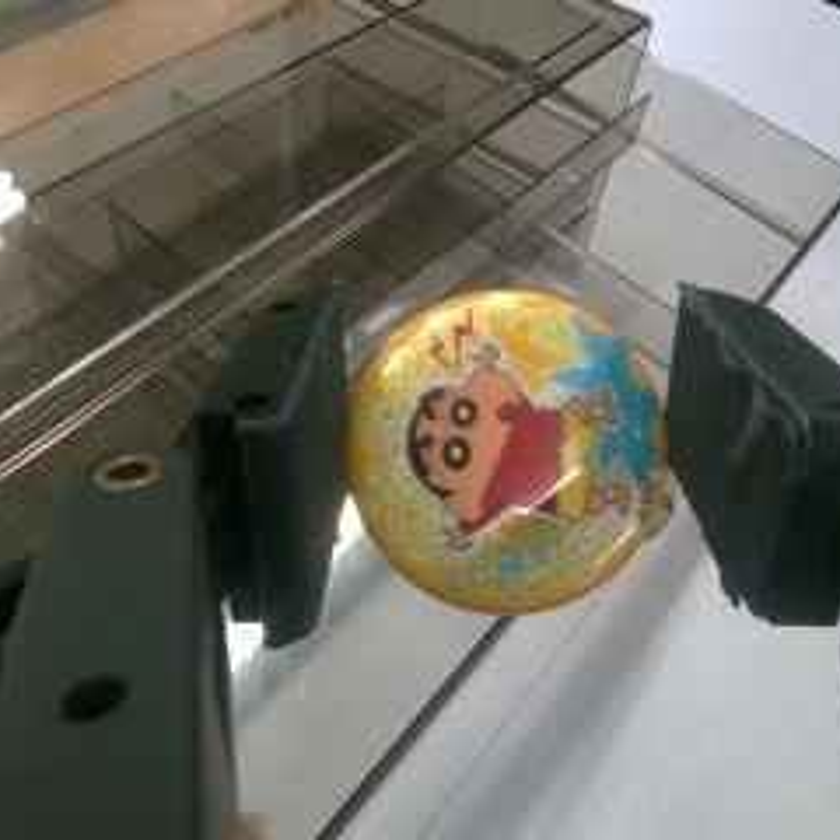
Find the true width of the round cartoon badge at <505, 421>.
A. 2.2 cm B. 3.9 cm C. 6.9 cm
B. 3.9 cm
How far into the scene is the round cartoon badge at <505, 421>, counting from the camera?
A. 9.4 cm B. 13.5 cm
A. 9.4 cm
